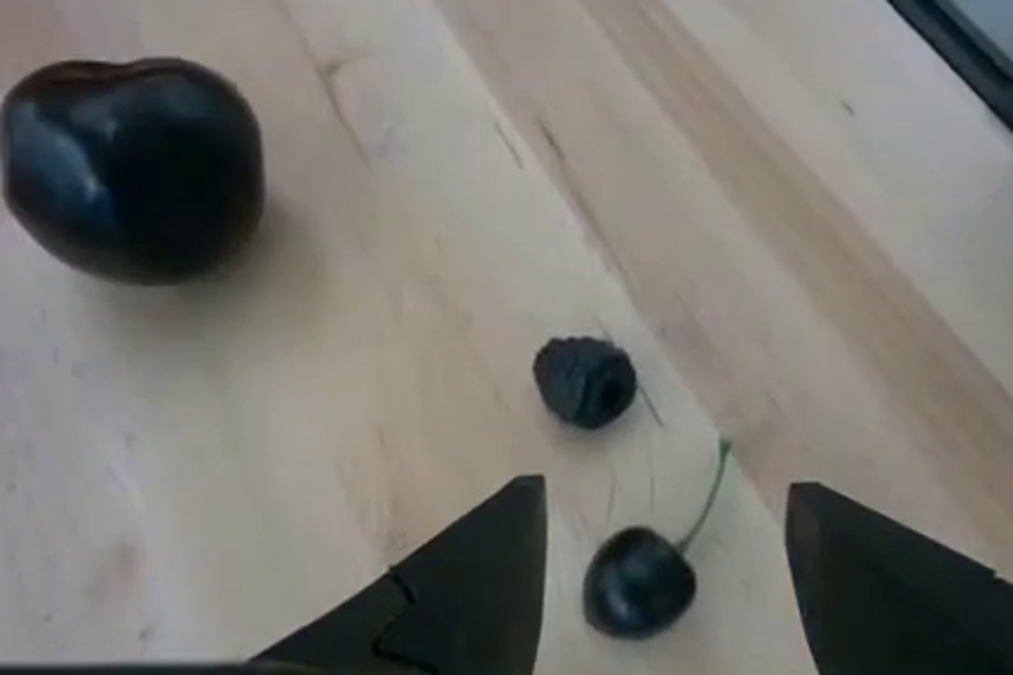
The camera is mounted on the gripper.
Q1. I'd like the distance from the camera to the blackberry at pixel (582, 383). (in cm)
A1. 18 cm

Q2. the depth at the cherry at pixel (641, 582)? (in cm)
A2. 16 cm

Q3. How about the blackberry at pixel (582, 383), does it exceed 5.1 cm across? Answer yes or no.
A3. no

